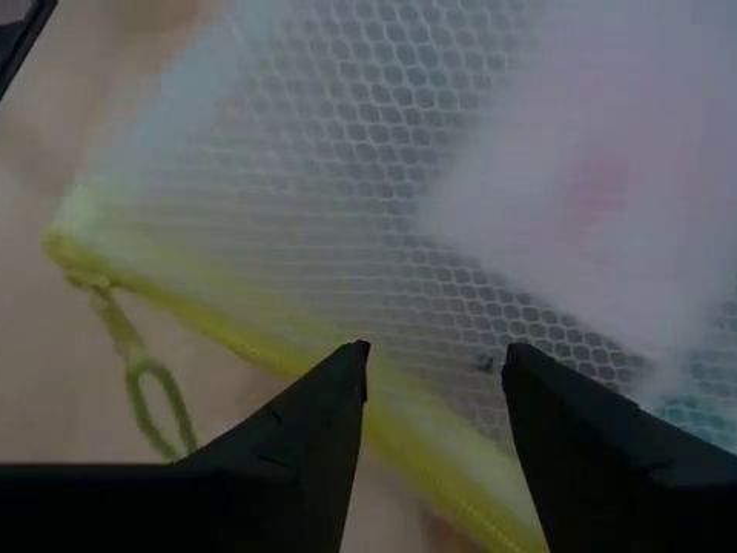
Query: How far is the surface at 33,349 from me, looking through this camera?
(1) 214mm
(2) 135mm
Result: 1
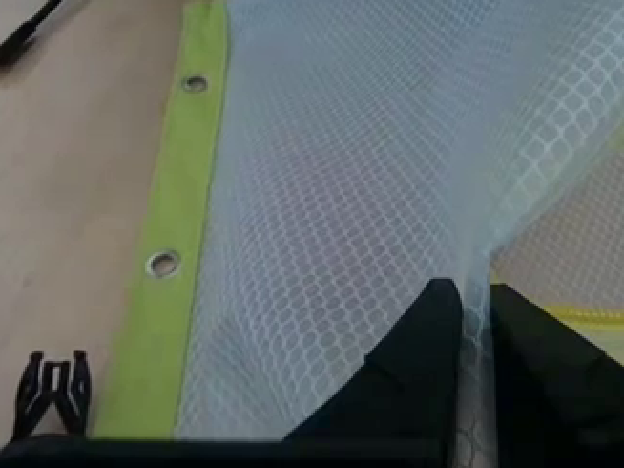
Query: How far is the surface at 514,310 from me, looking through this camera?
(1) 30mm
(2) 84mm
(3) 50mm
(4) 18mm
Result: 2
